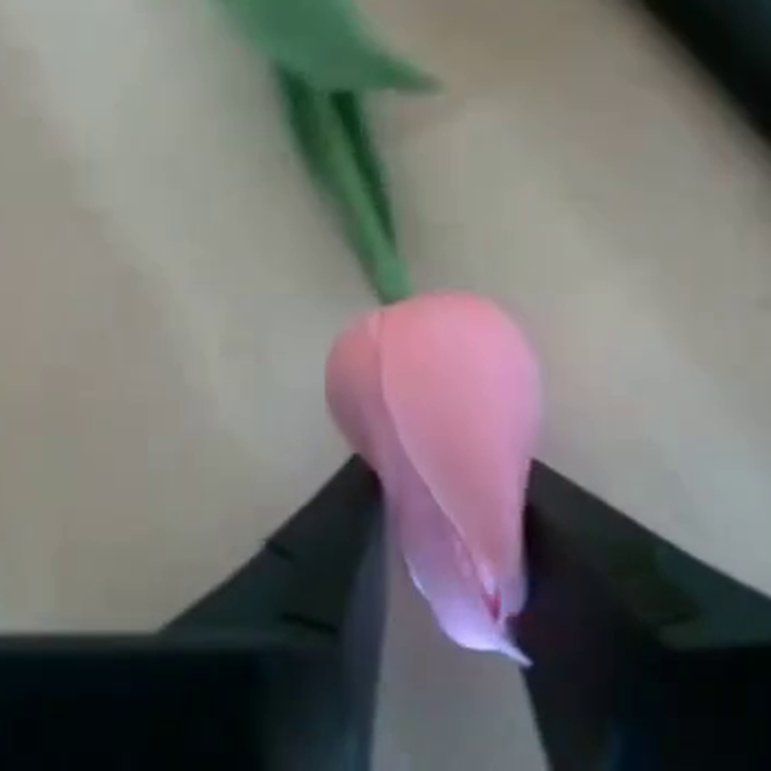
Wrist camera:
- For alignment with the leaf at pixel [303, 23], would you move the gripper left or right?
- left
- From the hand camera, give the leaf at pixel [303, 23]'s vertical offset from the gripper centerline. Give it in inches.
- up by 3 inches
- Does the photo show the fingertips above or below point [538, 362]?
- below
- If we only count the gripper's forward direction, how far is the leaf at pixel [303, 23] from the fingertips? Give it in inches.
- 2 inches
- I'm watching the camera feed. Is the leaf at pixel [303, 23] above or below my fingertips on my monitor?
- above
